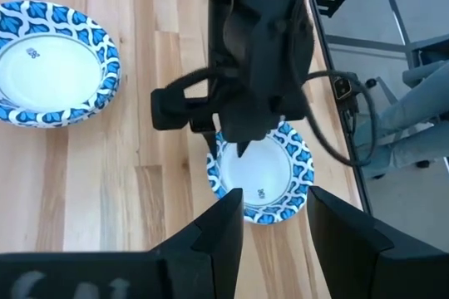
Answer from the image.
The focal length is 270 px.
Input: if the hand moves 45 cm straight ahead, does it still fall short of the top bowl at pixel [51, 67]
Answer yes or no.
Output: no
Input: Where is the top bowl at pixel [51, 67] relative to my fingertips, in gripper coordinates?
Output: 307 mm to the left; 39 mm up; 320 mm forward
